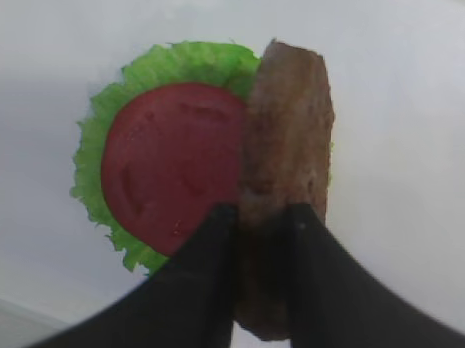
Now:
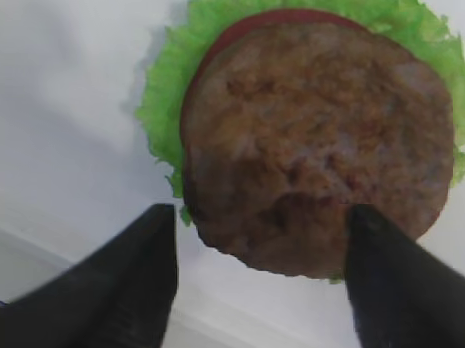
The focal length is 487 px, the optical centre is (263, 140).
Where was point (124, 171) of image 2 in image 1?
[77, 239]
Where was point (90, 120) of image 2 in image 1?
[43, 204]
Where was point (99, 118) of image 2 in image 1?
[49, 201]
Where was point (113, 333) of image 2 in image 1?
on the gripper
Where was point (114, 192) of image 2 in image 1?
[74, 257]
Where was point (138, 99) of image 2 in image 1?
[75, 179]
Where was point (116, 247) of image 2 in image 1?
on the gripper
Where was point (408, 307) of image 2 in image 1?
on the gripper
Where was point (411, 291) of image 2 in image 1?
on the gripper
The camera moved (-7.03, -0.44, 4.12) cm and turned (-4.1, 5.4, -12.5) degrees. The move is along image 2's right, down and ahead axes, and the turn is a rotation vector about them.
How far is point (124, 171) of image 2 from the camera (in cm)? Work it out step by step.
Match in image 1: (77, 239)
Lens distortion: small
Without the rotation = (77, 239) rotated by (4.1, -5.4, 12.5) degrees = (10, 158)
Parallax in x = 10 - 124 = -114 px
Pixels from centre = 10 - 263 = -253 px
Depth = (focal length · move right - pixels from centre · move ahead) / parallax = (487 · (-7.03) - (-253) · 4.12) / (-114) = (-3423.61 - (-1042.36)) / (-114) = -2381.25 / (-114) = 20.9 cm
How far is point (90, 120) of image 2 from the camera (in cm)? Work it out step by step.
Match in image 1: (43, 204)
Lens distortion: small
Without the rotation = (43, 204) rotated by (4.1, -5.4, 12.5) degrees = (-19, 115)
Parallax in x = -19 - 90 = -109 px
Pixels from centre = -19 - 263 = -282 px
Depth = (focal length · move right - pixels from centre · move ahead) / parallax = (487 · (-7.03) - (-282) · 4.12) / (-109) = (-3423.61 - (-1161.84)) / (-109) = -2261.77 / (-109) = 20.8 cm
